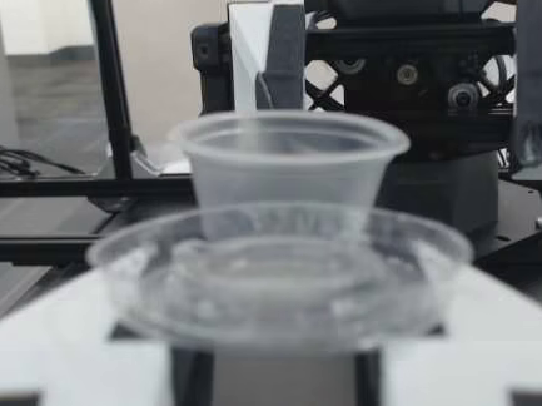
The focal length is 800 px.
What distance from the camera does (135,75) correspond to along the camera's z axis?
0.90m

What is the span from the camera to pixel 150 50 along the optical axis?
2.924 ft

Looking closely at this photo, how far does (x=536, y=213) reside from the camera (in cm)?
62.6

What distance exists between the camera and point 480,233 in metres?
0.60

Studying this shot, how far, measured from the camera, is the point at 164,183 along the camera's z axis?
84.7 cm
